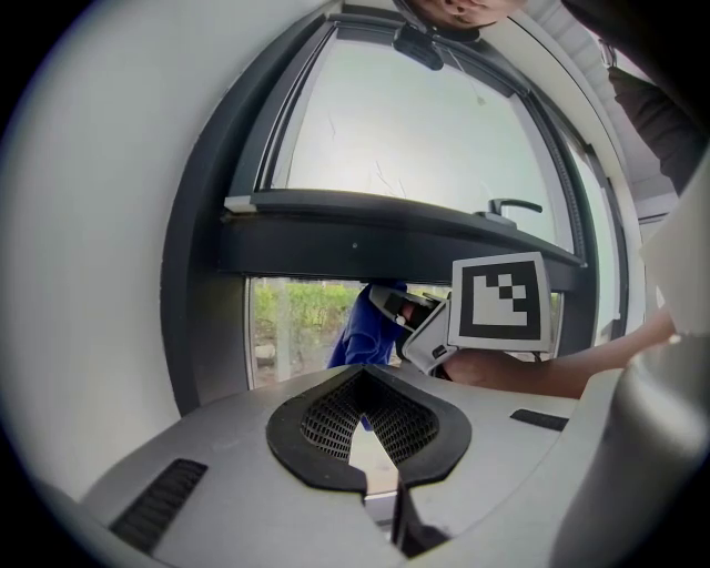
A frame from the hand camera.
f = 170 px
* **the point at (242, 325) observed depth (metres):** 0.218
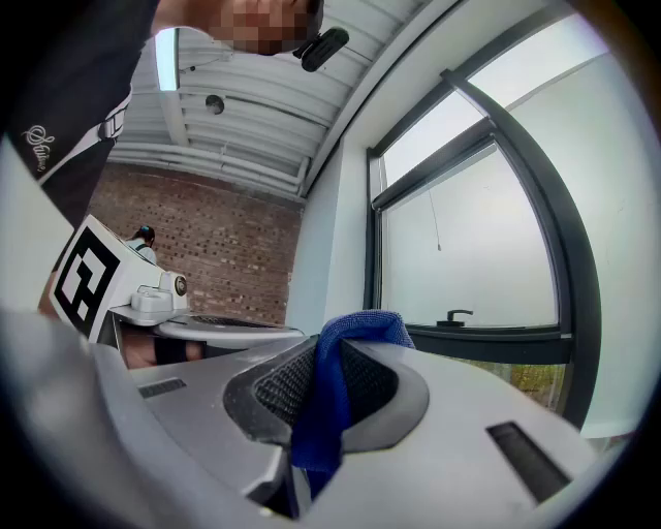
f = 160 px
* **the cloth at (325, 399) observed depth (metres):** 0.088
